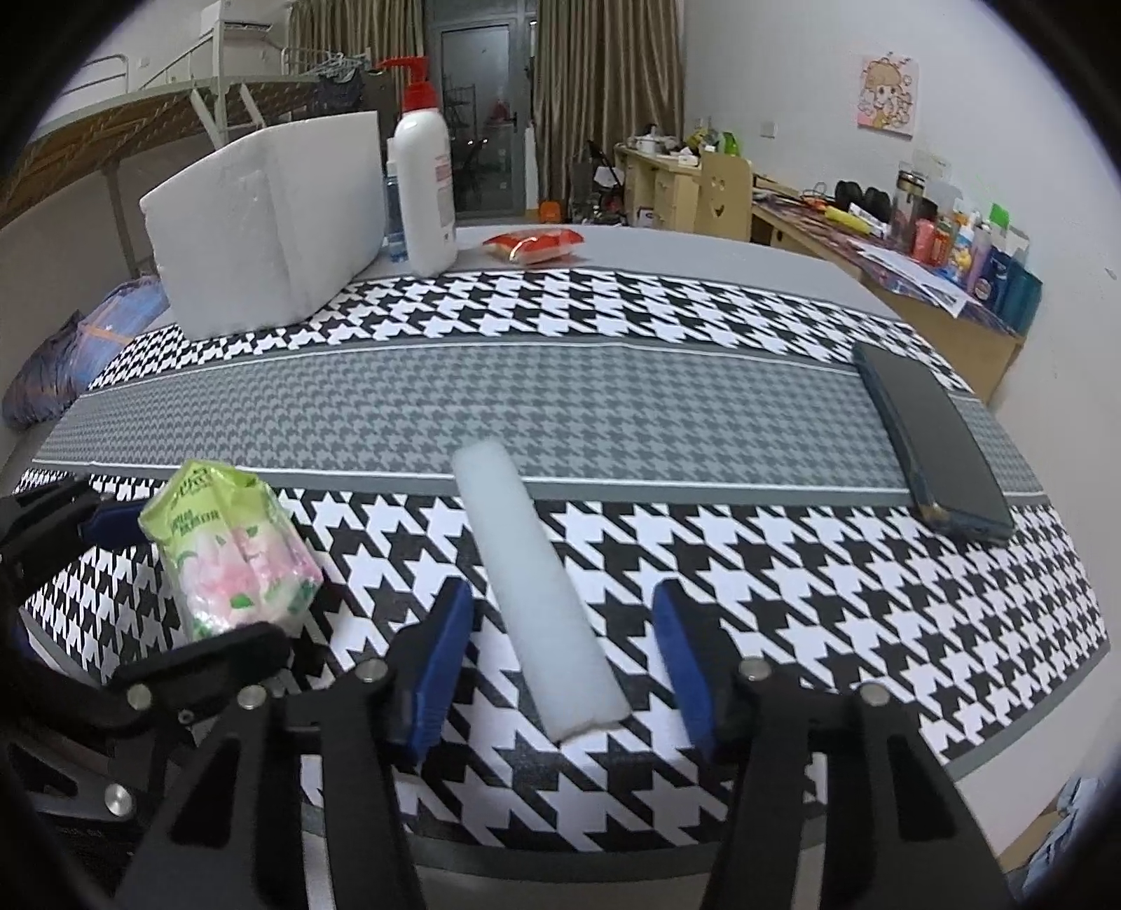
**Question:** If the camera were pointing due north, would the dark phone be east or west of the white foam roll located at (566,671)? Return JSON.
**Answer:** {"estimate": "east"}

**Question:** Suppose a coordinate system puts the dark phone at a higher x than the white foam roll. Toward which image side, right or left, does x increase? Return JSON.
**Answer:** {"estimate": "right"}

**Question:** Suppose the white foam roll and the dark phone were aligned directly in front of the lens, one behind the other. Which would be hidden, the dark phone or the white foam roll? Return JSON.
**Answer:** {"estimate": "the dark phone"}

**Question:** If a point cloud filter discards everything beyond a cutoff distance, which of the white foam roll or the dark phone could survive while the other is cut? Return JSON.
**Answer:** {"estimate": "the white foam roll"}

